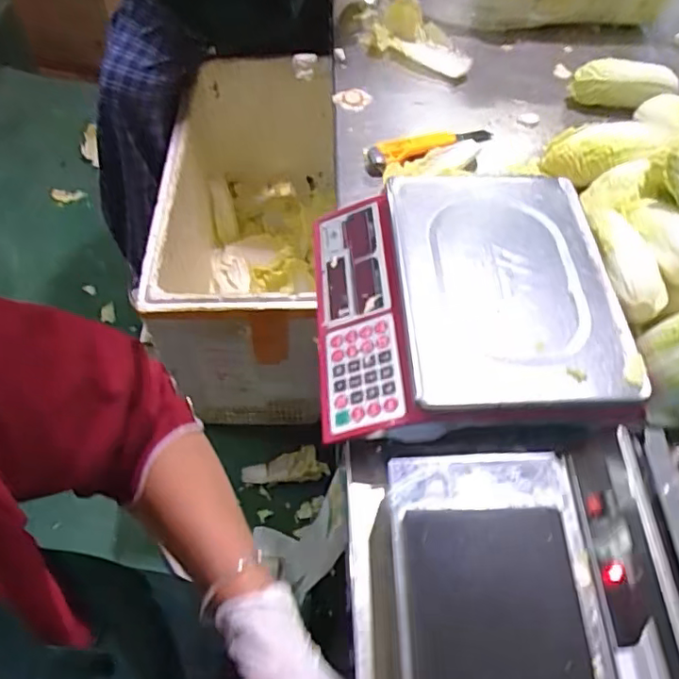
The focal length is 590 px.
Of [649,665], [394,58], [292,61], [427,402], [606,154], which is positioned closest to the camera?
[649,665]

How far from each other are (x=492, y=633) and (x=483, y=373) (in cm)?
21.6

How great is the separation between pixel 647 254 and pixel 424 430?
0.313 meters

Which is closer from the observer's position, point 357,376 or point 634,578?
point 634,578

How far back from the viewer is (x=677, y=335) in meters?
0.557

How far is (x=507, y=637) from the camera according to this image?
440mm

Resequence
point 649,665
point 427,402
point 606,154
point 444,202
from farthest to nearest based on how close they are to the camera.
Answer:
point 606,154 > point 444,202 > point 427,402 > point 649,665

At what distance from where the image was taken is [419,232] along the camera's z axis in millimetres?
635

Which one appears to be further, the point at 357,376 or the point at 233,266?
the point at 233,266

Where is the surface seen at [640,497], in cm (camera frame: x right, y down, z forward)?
(22.2, 11.7, 43.7)

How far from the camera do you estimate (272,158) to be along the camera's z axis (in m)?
1.435

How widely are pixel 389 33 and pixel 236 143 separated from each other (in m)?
0.520

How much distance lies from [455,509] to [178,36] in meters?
1.086

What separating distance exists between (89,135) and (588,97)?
172.9 centimetres

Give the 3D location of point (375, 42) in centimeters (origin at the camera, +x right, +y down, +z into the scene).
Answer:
(6.3, -51.2, 102.2)

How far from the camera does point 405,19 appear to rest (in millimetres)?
1002

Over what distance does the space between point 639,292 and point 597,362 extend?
12.4 cm

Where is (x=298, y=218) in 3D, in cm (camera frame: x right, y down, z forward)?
(-9.4, -27.6, 135.1)

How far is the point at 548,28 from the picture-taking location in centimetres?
105.1

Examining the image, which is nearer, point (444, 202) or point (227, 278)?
point (444, 202)

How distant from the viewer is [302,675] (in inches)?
12.82

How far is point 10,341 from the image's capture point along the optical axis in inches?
11.57

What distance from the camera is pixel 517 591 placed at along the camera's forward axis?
450 millimetres
